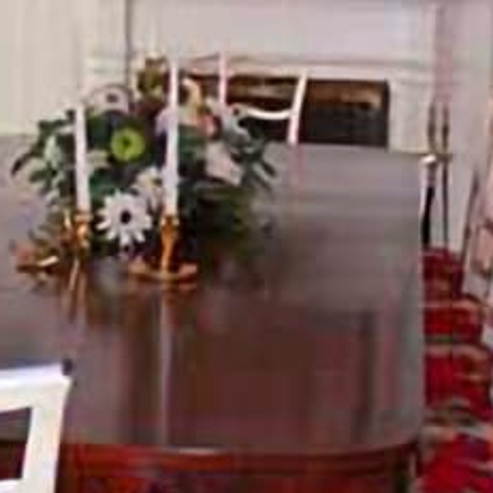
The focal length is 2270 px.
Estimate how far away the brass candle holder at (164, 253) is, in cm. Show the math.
Endpoints: (165, 214), (165, 285)
Real span ≈ 10.5 cm
Span in the image = 285 - 214 = 71 px
Distance from the camera = focal length * real span / span in the image = 2270 * 10.5 / 71 = 335.7 cm
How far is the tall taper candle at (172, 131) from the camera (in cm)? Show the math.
Endpoints: (172, 60), (170, 218)
Real span ≈ 23.9 cm
Span in the image = sqrt((172 - 170)^2 + (218 - 60)^2) = 158 px
Distance from the camera = focal length * real span / span in the image = 2270 * 23.9 / 158 = 343.4 cm
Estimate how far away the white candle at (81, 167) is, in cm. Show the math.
Endpoints: (79, 102), (83, 218)
Real span ≈ 18.0 cm
Span in the image = sqrt((83 - 79)^2 + (218 - 102)^2) = 116 px
Distance from the camera = focal length * real span / span in the image = 2270 * 18.0 / 116 = 352.2 cm
